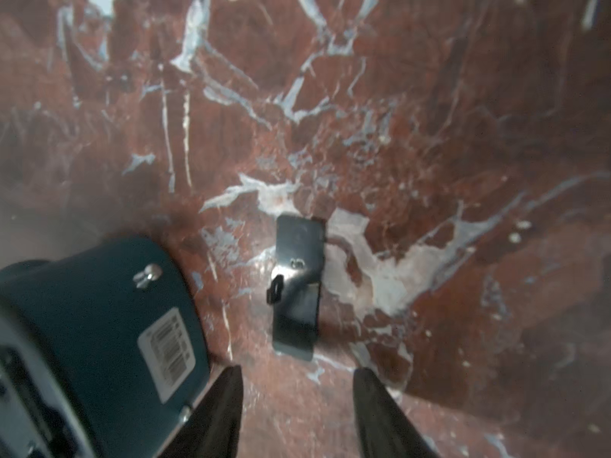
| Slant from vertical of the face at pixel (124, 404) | 2° |
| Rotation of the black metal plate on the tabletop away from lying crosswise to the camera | 86° |
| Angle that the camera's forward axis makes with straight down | 26° |
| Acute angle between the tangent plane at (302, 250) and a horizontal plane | 0° |
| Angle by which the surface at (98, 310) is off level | 90° |
